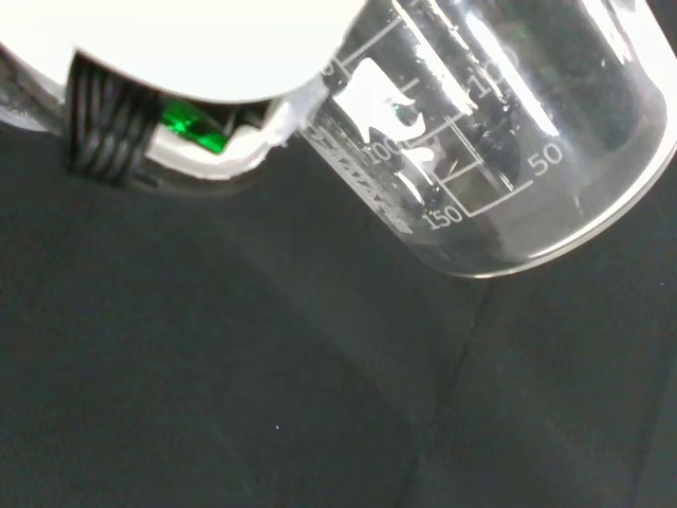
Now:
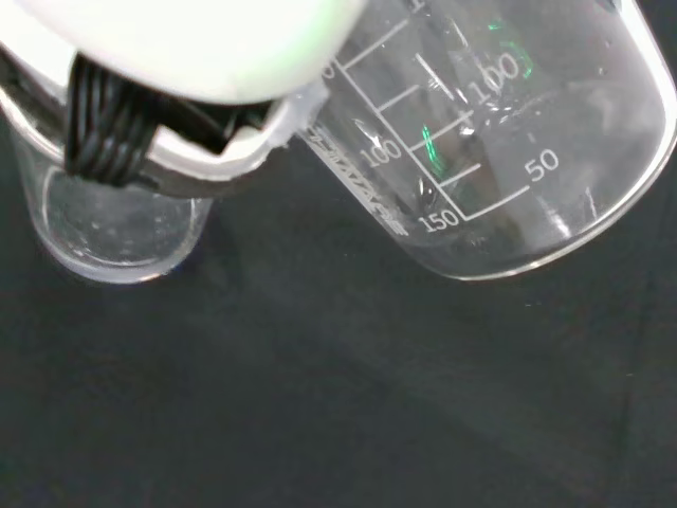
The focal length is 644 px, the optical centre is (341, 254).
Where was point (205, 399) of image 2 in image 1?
[103, 289]
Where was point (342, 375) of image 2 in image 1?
[245, 286]
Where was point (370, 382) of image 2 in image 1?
[270, 298]
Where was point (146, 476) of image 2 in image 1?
[26, 361]
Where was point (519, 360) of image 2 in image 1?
[401, 299]
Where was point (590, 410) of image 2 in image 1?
[445, 352]
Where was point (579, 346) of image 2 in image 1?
[449, 294]
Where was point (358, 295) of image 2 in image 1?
[275, 209]
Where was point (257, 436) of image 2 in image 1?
[151, 335]
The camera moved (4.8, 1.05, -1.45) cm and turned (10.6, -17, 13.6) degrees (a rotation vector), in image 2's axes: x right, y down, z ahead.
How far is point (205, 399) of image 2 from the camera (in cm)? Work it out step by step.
In image 1: (103, 289)
Lens distortion: small
With the camera's turn undone = (103, 289) rotated by (-10.6, 17, -13.6) degrees = (327, 437)
Shift in x = 327 - 205 = 122 px
Pixels from centre = 327 - 341 = -14 px
Depth = (focal length * move right - pixels from centre * move ahead) / shift = (644 * 4.8 - (-14) * (-1.45)) / 122 = (3091.2 - 20.3) / 122 = 3070.9 / 122 = 25.2 cm
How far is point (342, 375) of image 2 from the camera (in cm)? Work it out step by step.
In image 1: (245, 286)
Lens distortion: small
With the camera's turn undone = (245, 286) rotated by (-10.6, 17, -13.6) degrees = (461, 407)
Shift in x = 461 - 342 = 119 px
Pixels from centre = 461 - 341 = 120 px
Depth = (focal length * move right - pixels from centre * move ahead) / shift = (644 * 4.8 - 120 * (-1.45)) / 119 = (3091.2 - (-174)) / 119 = 3265.2 / 119 = 27.4 cm
